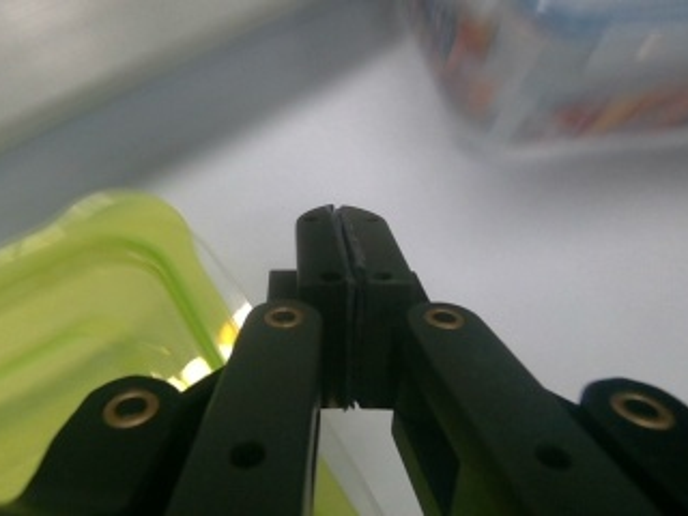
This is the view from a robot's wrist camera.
closer: the spot at (506,396) or the green container located at (44,323)	the spot at (506,396)
closer: the spot at (603,400) or the spot at (304,112)	the spot at (603,400)
closer: the spot at (353,289) or the spot at (624,175)	the spot at (353,289)
closer: the spot at (205,177) or the spot at (248,340)	the spot at (248,340)
distance from the spot at (624,175) to the green container located at (44,323)	230 mm
